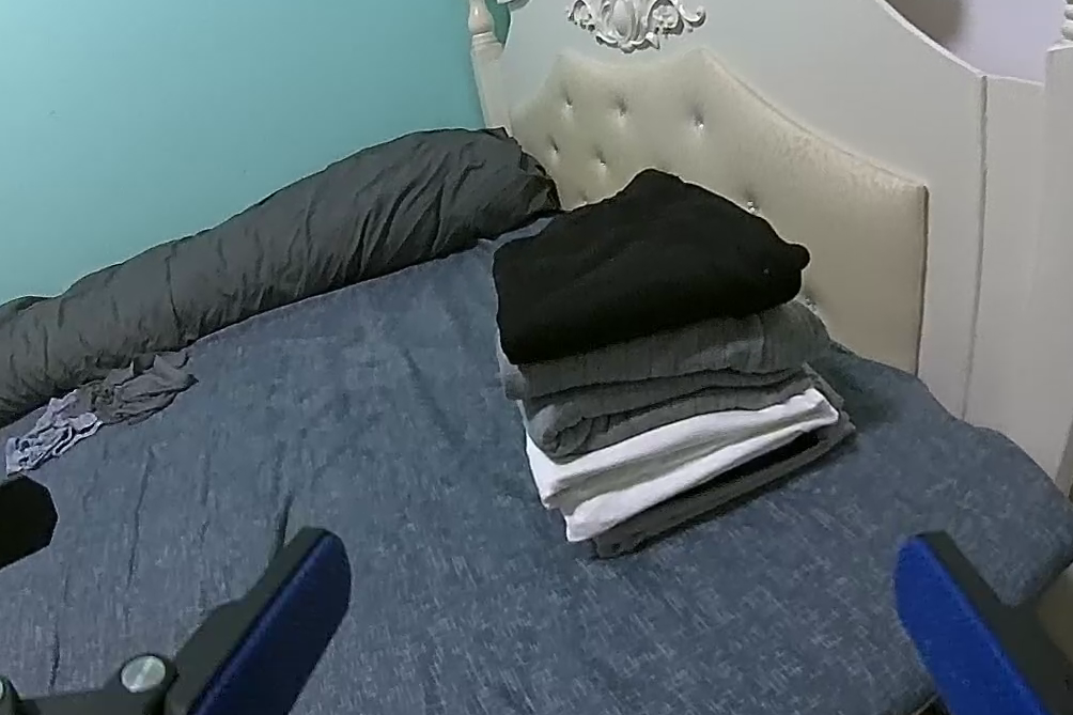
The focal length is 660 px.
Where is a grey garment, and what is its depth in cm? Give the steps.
Position in the image: (775, 341)
Endpoints: (501, 379), (825, 331)
Apparent size = √((825 - 501)² + (379 - 331)²) = 328 px
Actual size ≈ 28.3 cm
Distance from the camera = focal length × actual size / apparent size = 660 × 28.3 / 328 = 56.9 cm
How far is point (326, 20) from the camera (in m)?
1.374
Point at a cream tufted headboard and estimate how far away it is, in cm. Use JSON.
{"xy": [698, 27], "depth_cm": 80.8}
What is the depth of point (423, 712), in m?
0.441
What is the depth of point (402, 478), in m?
0.720
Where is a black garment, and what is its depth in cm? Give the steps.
Position in the image: (651, 259)
Endpoints: (496, 288), (769, 226)
Apparent size = √((769 - 496)² + (288 - 226)²) = 280 px
Actual size ≈ 23.4 cm
Distance from the camera = focal length × actual size / apparent size = 660 × 23.4 / 280 = 55.2 cm
